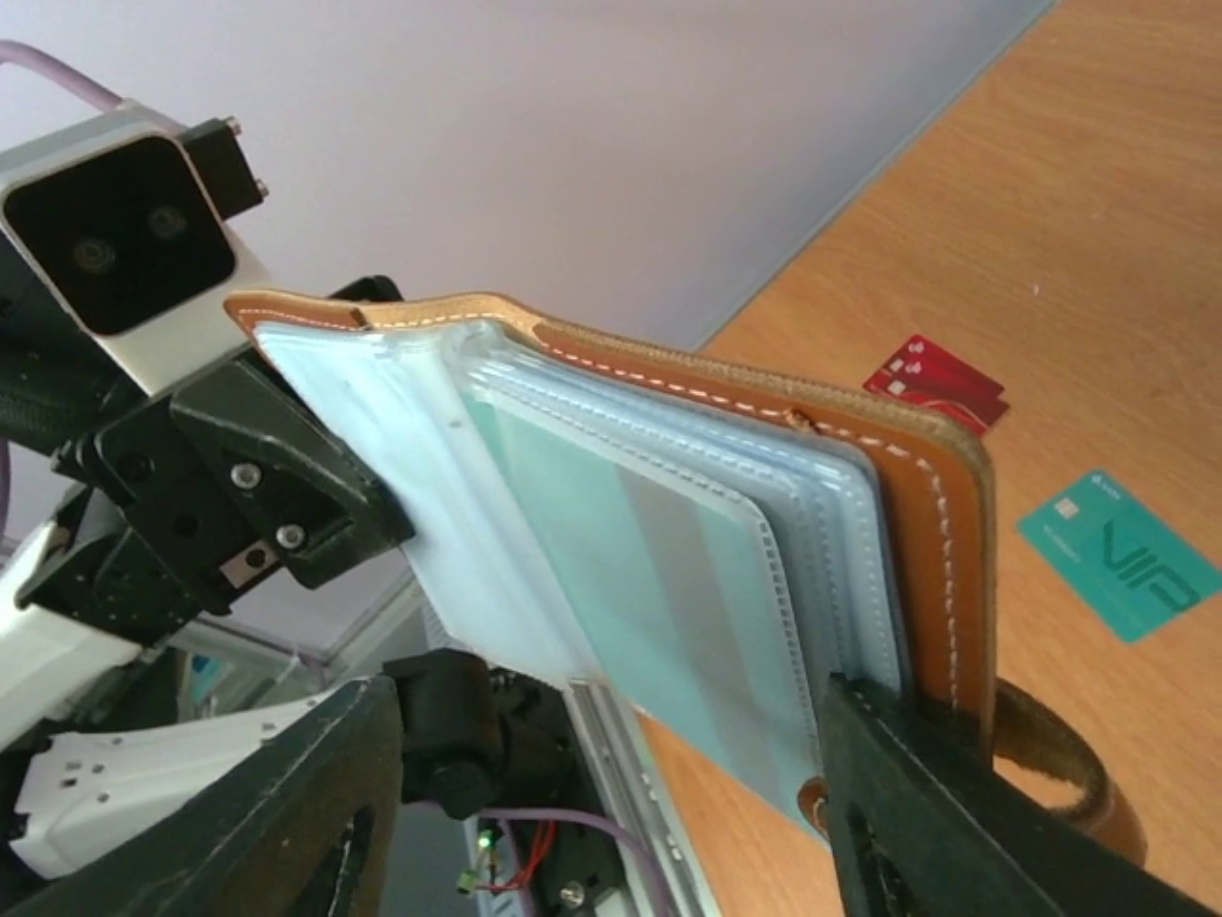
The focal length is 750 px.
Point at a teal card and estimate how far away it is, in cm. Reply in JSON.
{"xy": [1135, 572], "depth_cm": 37.3}
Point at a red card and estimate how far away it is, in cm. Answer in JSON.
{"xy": [923, 373], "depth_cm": 51.1}
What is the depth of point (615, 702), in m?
0.548
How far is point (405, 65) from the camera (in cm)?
54.6
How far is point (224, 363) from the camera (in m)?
0.194
